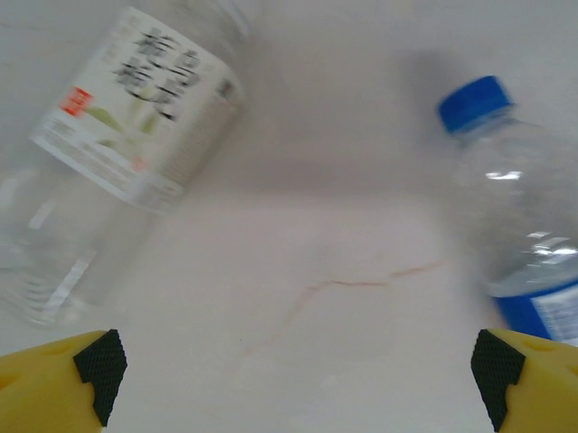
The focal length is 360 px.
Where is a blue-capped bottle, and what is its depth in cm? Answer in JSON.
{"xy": [517, 175], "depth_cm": 15.4}
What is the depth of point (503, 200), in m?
0.157
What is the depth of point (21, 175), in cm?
21.6
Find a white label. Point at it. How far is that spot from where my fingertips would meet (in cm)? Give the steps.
Where the fingertips would meet: at (295, 348), depth ~ 9.4 cm
White label: at (137, 121), depth ~ 16.2 cm
Forward = object depth - fingertip depth = 16.2 - 9.4 = 6.8 cm
Right of the fingertips ~ -7.1 cm
Down from the fingertips ~ -7.8 cm
Straight-line distance = sqrt(forward**2 + right**2 + down**2) = sqrt(6.8**2 + (-7.1)**2 + (-7.8)**2) = 12.5 cm
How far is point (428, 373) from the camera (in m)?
0.186
